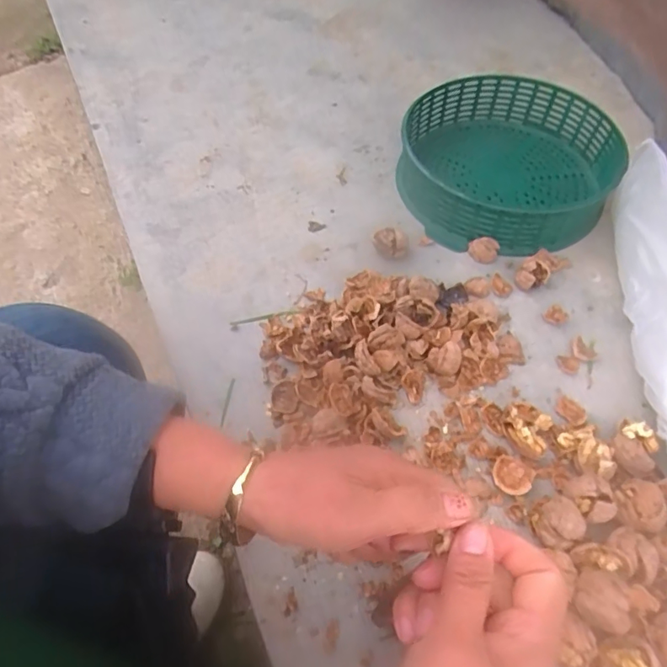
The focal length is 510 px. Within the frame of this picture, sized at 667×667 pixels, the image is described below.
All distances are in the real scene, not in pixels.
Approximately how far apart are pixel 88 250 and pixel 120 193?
1.082 ft

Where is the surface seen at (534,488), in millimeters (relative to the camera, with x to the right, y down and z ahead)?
(160, 123, 409)

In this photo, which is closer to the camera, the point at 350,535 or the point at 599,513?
the point at 350,535

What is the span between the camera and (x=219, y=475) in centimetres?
26.6

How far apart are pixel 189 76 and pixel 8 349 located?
59.2 centimetres

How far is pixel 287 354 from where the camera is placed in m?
0.469

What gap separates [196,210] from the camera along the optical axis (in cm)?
58.4

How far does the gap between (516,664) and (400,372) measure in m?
0.264

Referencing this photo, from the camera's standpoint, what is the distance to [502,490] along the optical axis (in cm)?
39.9

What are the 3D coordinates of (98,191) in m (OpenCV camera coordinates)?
(-0.424, -0.256, 0.927)

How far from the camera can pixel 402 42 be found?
772 millimetres

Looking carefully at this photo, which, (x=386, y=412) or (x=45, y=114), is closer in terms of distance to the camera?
(x=386, y=412)

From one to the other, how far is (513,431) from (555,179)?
0.346 metres

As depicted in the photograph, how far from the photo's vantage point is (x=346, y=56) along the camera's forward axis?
0.778m

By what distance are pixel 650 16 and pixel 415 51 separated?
311mm

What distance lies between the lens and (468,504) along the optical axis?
0.250 metres

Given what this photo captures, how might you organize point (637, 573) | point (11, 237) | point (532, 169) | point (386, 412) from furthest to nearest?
point (11, 237) > point (532, 169) > point (386, 412) > point (637, 573)

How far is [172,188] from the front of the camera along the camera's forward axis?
59.9cm

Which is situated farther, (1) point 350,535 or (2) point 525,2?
(2) point 525,2

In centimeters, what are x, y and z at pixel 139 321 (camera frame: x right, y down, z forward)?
(-30.1, -1.9, 79.7)

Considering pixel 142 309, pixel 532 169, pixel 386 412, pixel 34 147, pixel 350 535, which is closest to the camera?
pixel 350 535

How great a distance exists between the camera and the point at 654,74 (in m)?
0.683

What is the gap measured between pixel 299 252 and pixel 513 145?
0.309 metres
